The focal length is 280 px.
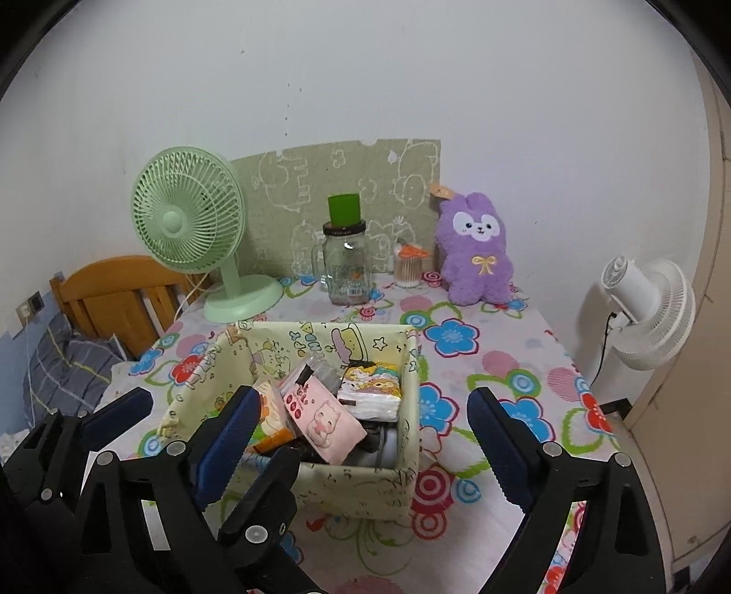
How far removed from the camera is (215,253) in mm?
392

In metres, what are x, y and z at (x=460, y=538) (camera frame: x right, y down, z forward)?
(0.079, 0.183, 0.164)

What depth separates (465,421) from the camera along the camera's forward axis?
270mm

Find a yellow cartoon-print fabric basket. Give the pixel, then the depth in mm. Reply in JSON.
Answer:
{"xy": [357, 489], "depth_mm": 145}

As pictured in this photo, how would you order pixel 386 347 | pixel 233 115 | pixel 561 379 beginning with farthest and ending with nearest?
pixel 233 115
pixel 561 379
pixel 386 347

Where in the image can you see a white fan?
[649, 311]

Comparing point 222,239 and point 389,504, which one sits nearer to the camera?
point 389,504

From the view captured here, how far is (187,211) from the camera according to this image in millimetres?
326

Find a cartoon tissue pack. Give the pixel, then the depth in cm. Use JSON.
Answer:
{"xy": [373, 391], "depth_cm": 20.9}

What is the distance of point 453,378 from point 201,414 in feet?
0.919

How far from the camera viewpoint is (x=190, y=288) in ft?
1.997

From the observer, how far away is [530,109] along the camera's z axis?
387mm

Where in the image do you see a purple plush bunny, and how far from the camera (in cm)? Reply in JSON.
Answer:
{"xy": [475, 249], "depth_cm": 44.3}

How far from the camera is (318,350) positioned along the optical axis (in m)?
0.281

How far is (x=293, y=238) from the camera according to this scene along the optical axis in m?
0.582

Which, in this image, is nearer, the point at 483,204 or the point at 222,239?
the point at 222,239

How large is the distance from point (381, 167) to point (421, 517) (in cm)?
55.0

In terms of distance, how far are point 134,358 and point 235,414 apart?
1.057 metres

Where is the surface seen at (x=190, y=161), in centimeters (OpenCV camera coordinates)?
(-24.3, -21.3, 29.7)

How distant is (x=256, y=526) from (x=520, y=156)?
0.655 metres

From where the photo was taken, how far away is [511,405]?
0.278 meters
